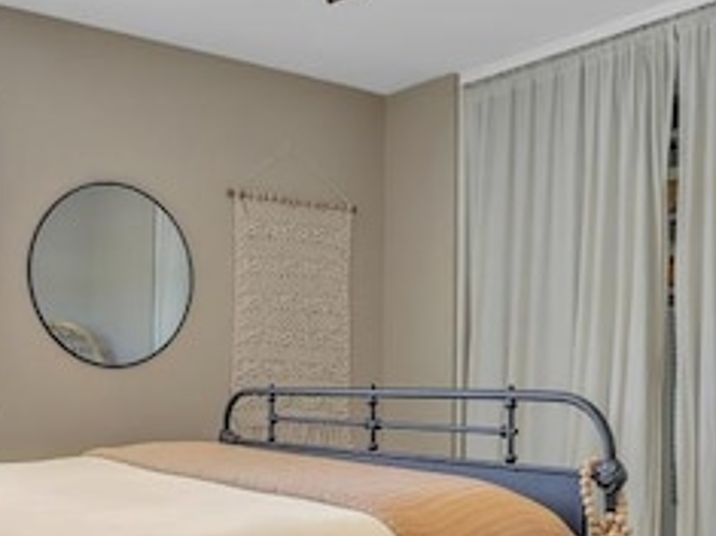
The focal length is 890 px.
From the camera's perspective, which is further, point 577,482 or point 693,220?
point 693,220

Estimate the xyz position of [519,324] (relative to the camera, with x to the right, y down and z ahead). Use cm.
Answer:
(65, 26, 396)

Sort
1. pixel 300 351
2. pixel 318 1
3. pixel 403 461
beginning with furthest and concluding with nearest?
pixel 300 351 > pixel 318 1 > pixel 403 461

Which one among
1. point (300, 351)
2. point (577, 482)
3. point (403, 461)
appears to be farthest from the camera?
point (300, 351)

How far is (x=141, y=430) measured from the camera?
3561 millimetres

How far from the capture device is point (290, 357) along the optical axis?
4079 mm

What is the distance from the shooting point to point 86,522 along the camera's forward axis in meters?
1.58

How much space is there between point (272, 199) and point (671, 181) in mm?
1596

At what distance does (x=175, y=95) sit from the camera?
382 centimetres

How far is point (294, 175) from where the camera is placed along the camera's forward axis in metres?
4.22

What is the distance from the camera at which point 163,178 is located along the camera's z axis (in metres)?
3.74

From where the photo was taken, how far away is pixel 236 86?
4043mm

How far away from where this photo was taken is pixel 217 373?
3.82 m

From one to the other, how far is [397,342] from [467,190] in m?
0.78

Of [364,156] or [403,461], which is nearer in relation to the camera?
[403,461]

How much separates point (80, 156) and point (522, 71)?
1.90 metres

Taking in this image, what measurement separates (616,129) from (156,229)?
6.04 feet

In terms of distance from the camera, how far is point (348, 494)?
6.21 feet

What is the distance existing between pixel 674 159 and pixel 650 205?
0.19 meters

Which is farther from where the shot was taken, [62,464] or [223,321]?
[223,321]

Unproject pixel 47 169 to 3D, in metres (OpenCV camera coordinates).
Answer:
(-1.22, -0.38, 3.39)

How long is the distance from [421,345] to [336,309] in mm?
436

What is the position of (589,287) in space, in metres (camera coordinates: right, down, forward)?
(0.87, 0.10, 3.72)
